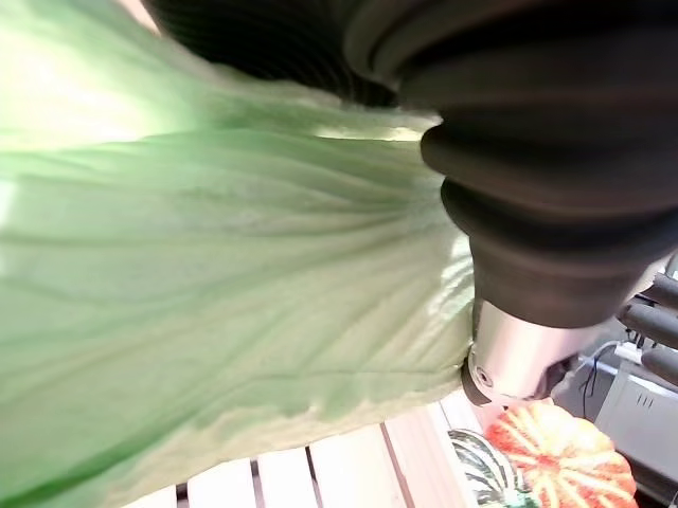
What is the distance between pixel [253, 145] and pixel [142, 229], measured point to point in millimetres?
37 millimeters
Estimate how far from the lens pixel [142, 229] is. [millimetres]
81 millimeters
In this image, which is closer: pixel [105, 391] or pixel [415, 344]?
pixel [105, 391]
